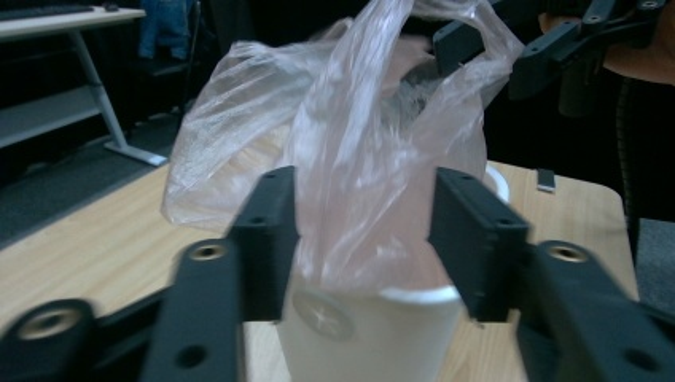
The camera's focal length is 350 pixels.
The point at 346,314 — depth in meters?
0.15 metres

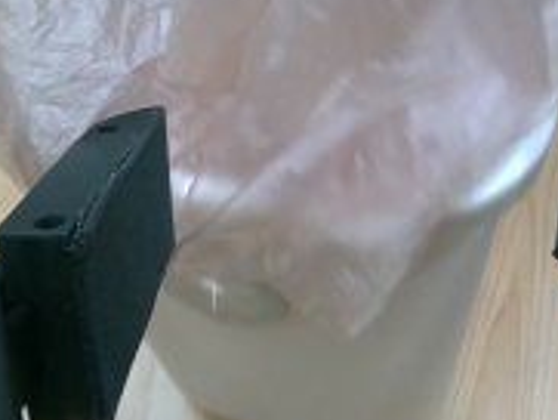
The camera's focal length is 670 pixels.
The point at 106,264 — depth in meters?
0.08 metres

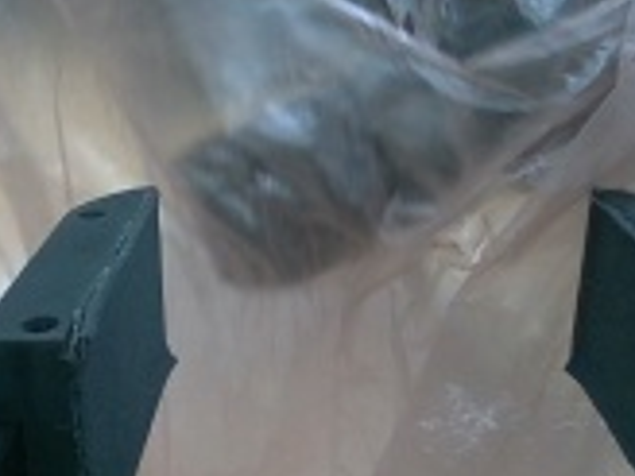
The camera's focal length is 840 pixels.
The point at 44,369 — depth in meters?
0.07 metres

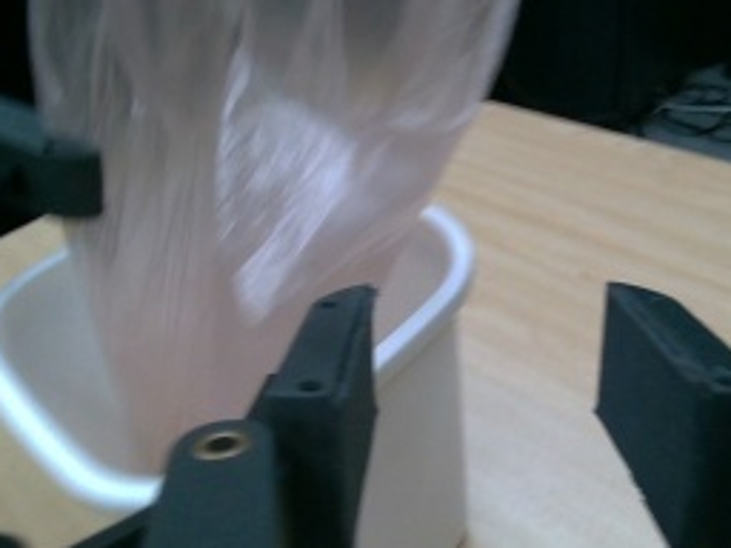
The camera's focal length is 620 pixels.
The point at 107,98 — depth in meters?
0.18 metres

